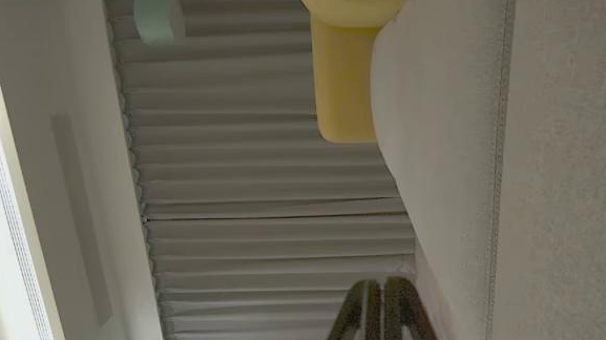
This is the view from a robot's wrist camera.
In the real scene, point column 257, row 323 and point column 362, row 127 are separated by 2.0 meters, point to point.
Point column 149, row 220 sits 4.0 meters from the camera.
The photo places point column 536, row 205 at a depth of 0.3 meters.
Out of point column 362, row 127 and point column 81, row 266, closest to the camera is point column 362, row 127.
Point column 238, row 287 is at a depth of 4.1 meters.
